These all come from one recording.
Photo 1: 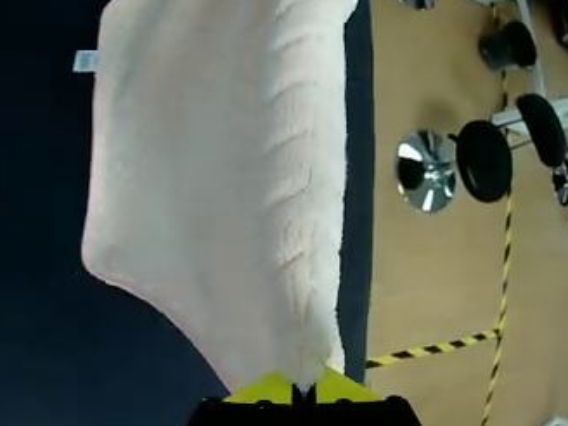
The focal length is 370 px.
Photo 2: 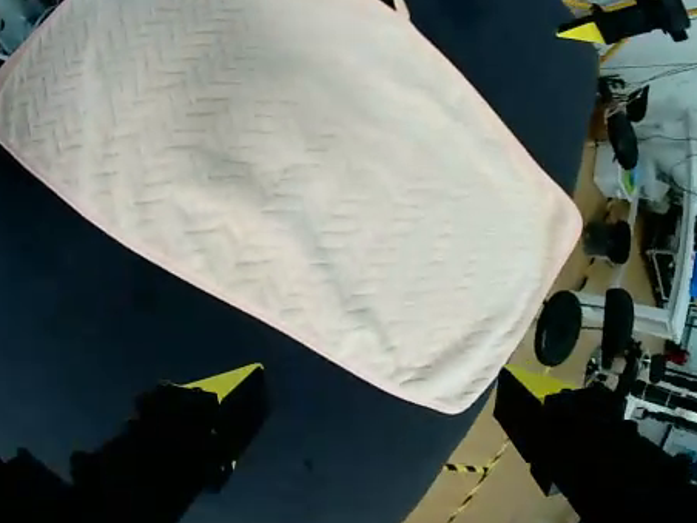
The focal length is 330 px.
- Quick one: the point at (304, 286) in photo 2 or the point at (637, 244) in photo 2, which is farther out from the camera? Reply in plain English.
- In terms of distance to the camera, between the point at (637, 244) in photo 2 and the point at (304, 286) in photo 2 the larger belongs to the point at (637, 244) in photo 2.
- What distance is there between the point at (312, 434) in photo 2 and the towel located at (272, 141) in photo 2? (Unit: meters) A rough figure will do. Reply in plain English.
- The point at (312, 434) in photo 2 and the towel located at (272, 141) in photo 2 sit about 0.3 m from each other.
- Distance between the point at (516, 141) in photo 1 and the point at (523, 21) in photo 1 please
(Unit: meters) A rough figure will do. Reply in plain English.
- The distance from the point at (516, 141) in photo 1 to the point at (523, 21) in photo 1 is 0.7 m.
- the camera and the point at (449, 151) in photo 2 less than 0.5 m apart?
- Yes
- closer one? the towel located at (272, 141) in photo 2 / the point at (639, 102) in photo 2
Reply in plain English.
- From the camera's viewpoint, the closer of the towel located at (272, 141) in photo 2 and the point at (639, 102) in photo 2 is the towel located at (272, 141) in photo 2.
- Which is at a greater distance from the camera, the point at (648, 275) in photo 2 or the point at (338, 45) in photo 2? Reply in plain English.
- Of the pair the point at (648, 275) in photo 2 and the point at (338, 45) in photo 2, the one farther out is the point at (648, 275) in photo 2.
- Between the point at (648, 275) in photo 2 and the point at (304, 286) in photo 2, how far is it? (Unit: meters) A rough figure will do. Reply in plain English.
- The actual distance between the point at (304, 286) in photo 2 and the point at (648, 275) in photo 2 is close to 3.2 m.
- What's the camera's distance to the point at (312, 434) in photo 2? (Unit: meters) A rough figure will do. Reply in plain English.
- In camera coordinates, the point at (312, 434) in photo 2 has a depth of 0.3 m.
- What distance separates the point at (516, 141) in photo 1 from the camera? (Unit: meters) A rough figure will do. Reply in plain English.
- Measured from the camera, the point at (516, 141) in photo 1 is 1.6 m away.
